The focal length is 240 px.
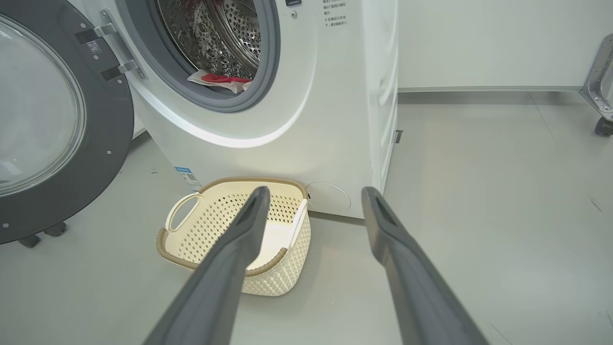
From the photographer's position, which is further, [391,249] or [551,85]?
[551,85]

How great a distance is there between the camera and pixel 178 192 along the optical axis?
2.752 feet

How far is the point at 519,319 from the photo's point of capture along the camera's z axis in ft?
1.079

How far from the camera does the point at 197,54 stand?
528 mm

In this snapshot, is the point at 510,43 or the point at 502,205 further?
the point at 510,43

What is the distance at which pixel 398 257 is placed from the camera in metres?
0.076

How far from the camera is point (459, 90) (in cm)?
83.1

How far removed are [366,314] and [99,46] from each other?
0.677m

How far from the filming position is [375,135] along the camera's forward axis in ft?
1.409

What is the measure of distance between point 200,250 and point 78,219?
2.239 ft

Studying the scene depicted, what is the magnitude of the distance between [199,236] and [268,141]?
281 mm

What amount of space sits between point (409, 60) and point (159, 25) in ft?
2.515

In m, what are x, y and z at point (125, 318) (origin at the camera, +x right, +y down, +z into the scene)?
(-0.386, 0.274, 0.484)

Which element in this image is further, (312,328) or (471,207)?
(471,207)

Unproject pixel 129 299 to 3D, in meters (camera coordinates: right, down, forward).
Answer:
(-0.403, 0.249, 0.521)

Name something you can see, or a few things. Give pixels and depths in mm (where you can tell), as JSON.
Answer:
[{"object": "steel drum", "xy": [230, 24]}, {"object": "blue sticker", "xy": [185, 175], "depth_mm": 688}]

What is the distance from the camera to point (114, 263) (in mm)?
627

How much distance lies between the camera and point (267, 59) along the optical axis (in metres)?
0.381
